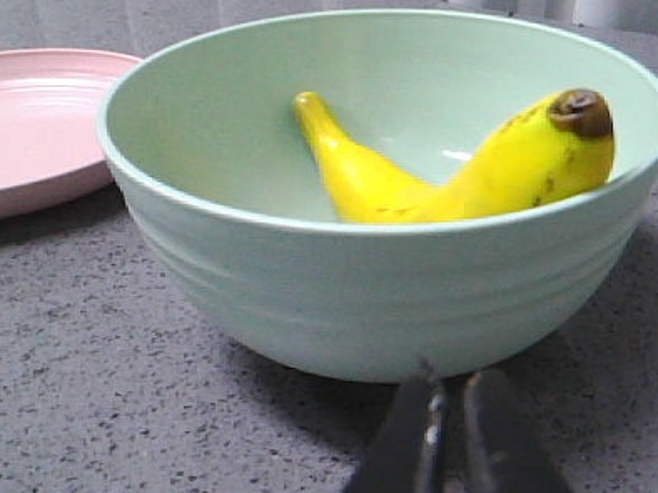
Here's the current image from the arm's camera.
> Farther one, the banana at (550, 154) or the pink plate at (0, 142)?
The pink plate.
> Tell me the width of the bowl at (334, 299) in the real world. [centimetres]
15.3 centimetres.
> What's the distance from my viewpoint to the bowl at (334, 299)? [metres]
0.220 metres.
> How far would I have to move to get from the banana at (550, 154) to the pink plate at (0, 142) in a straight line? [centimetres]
35.5 centimetres.
